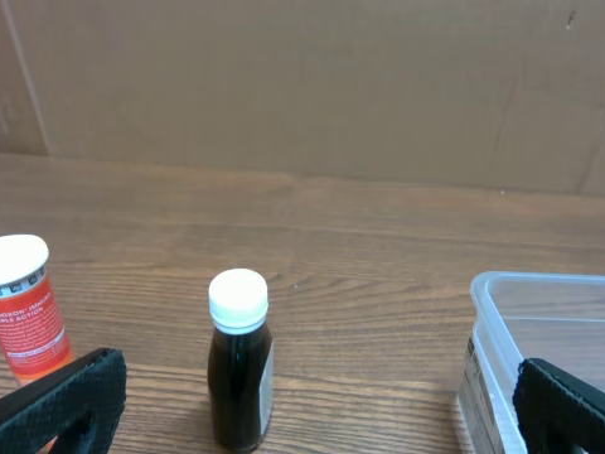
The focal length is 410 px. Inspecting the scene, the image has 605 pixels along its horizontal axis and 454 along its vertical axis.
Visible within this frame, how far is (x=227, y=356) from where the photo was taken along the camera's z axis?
0.677 ft

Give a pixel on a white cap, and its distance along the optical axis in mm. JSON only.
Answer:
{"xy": [238, 300], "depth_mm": 199}

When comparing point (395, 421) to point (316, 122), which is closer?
point (395, 421)

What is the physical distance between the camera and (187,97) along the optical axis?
1.862 feet

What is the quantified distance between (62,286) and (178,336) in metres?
0.129

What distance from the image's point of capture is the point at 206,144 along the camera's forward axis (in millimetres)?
600

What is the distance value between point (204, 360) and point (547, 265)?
367 mm

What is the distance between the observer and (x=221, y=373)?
212 mm

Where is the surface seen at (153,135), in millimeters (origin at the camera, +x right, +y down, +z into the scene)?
(-215, -132, 600)

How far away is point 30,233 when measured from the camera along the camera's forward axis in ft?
1.463

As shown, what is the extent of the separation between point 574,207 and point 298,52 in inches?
17.20

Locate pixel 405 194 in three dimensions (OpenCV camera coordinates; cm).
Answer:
(14.3, -4.5, 56.7)

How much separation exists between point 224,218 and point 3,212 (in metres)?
0.253

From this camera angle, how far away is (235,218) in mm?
491

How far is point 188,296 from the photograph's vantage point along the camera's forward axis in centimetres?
36.6

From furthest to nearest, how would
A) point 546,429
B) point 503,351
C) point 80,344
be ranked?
point 80,344 → point 503,351 → point 546,429

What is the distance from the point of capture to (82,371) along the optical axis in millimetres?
81

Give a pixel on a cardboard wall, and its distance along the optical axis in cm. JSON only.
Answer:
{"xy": [318, 88], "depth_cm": 54.8}

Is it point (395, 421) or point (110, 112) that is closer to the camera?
point (395, 421)
